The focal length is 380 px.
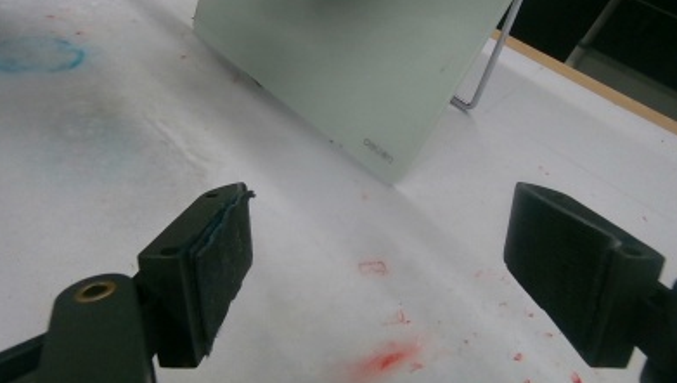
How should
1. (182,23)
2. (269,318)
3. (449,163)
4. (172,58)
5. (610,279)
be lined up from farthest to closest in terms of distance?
(182,23) → (172,58) → (449,163) → (269,318) → (610,279)

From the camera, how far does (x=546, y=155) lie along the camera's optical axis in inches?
10.94

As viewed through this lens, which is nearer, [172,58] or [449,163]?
[449,163]

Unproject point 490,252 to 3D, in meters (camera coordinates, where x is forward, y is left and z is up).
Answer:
(0.201, -0.083, -0.033)

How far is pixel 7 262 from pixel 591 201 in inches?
12.58

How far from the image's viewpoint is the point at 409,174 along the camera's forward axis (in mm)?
232

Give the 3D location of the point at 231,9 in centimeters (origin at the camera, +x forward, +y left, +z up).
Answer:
(27.1, 7.6, 13.0)

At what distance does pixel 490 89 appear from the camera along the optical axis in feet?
1.086

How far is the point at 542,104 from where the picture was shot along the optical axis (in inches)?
13.08

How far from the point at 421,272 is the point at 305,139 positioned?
108 millimetres

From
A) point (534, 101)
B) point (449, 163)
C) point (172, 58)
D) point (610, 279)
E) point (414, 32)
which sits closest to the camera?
point (610, 279)

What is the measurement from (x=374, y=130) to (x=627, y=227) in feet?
0.587

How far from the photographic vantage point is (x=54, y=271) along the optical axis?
0.497ft

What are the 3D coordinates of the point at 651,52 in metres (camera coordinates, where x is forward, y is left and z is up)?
(1.225, -1.049, 0.464)

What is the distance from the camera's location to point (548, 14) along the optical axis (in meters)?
1.375

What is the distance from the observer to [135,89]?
0.238 metres

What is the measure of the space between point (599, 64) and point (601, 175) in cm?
137.4

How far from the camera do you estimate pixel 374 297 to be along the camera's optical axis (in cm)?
16.9

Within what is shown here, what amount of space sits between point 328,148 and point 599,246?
0.581ft

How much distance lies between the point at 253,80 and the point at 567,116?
0.268 m

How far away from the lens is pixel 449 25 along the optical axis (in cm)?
18.7

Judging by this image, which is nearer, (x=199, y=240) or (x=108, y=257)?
(x=199, y=240)

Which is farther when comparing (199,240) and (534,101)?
(534,101)
